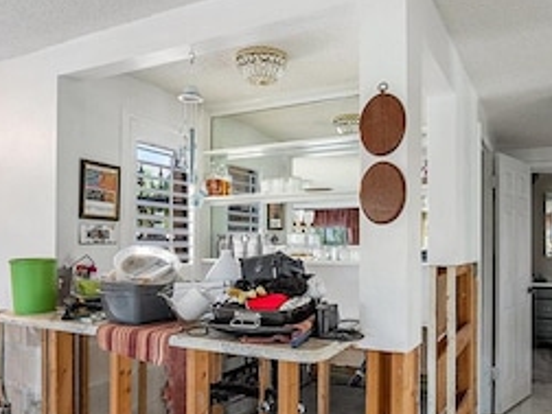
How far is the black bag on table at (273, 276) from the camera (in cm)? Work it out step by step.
Opposite edges: (240, 268), (309, 277)
Actual span ~ 28.0 cm
Span in the image = sqrt((309 - 240)**2 + (277 - 268)**2) = 70 px
Focal length ~ 500 px
Distance from the camera = focal length * actual span / span in the image = 500 * 28.0 / 70 = 200.0 cm
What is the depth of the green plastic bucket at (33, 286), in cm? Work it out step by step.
Opposite edges: (33, 257), (33, 315)
Actual span ~ 28.0 cm
Span in the image = 315 - 257 = 58 px
Distance from the camera = focal length * actual span / span in the image = 500 * 28.0 / 58 = 241.4 cm
